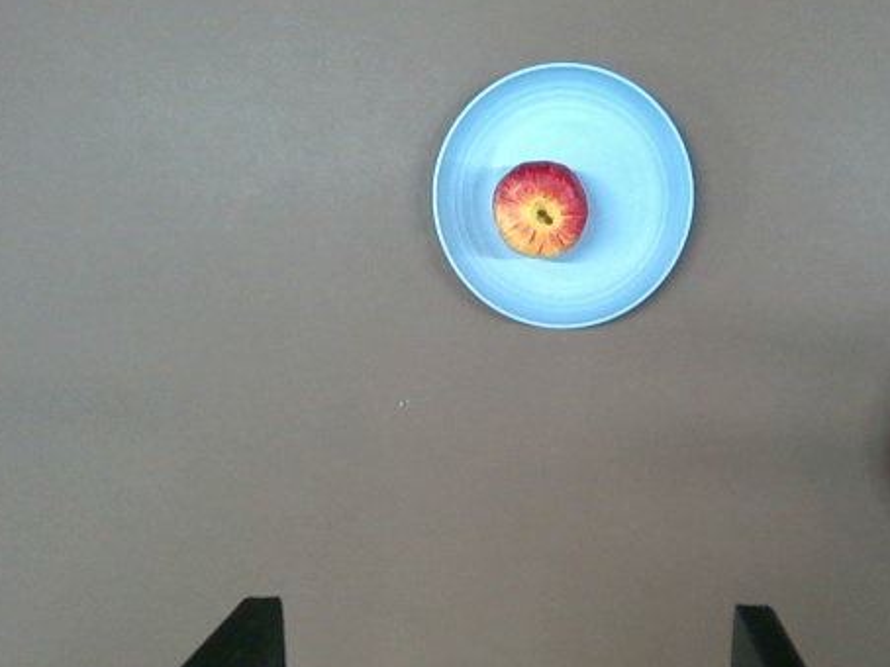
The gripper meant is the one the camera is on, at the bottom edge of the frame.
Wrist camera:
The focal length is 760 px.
The apple seen at (540, 195) is how far from the camera in m?
=> Estimated at 0.538 m.
Vertical misalignment, gripper frame, to the apple seen at (540, 195): how much and which way in m?
=> Offset is 0.146 m up.
